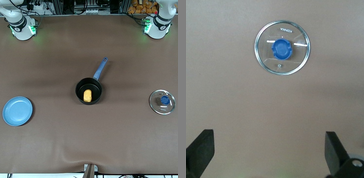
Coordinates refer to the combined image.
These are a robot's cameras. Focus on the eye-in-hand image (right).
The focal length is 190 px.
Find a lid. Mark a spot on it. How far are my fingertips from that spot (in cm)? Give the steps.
Where the fingertips would meet: at (269, 142), depth: about 16.4 cm
Lid: at (282, 48), depth: about 54.3 cm
Ahead = object depth - fingertip depth = 54.3 - 16.4 = 37.9 cm
Right of the fingertips: about 1.4 cm
Down from the fingertips: about -12.8 cm
Straight-line distance = sqrt(ahead^2 + right^2 + down^2) = sqrt(37.9^2 + 1.4^2 + (-12.8)^2) = 40.0 cm
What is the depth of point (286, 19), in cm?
58.3
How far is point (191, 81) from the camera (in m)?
0.632
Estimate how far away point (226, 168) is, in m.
0.696
